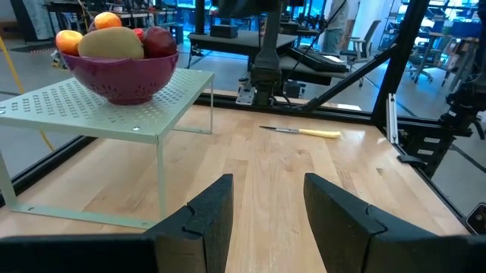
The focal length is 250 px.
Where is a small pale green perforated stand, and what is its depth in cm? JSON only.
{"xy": [61, 108], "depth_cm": 32.2}
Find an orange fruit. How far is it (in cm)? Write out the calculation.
Location: (68, 37)
Opposite edges: (65, 53), (71, 30)
Span in pixels = √((71 − 65)² + (53 − 30)²) = 24 px
Real span ≈ 2.8 cm
Distance from the camera = focal length × real span ÷ span in pixels = 250 × 2.8 ÷ 24 = 29.2 cm
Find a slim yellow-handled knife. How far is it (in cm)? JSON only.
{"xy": [329, 135], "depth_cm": 65.6}
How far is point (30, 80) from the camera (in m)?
3.056
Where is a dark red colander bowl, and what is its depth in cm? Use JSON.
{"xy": [125, 80], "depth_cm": 29.8}
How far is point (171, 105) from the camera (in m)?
0.368
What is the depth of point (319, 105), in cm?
77.1
